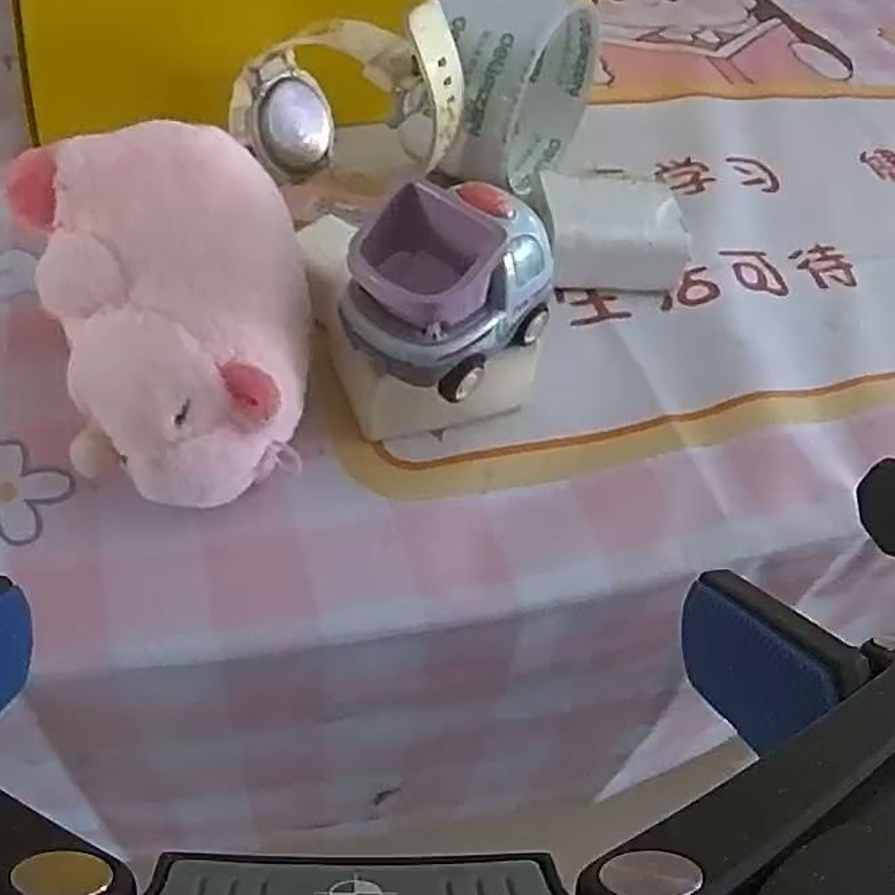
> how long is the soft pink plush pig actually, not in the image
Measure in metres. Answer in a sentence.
From one end to the other, the soft pink plush pig is roughly 0.101 metres.
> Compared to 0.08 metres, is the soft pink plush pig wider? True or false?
False.
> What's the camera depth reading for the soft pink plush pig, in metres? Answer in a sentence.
The camera is separated from the soft pink plush pig by 0.247 metres.
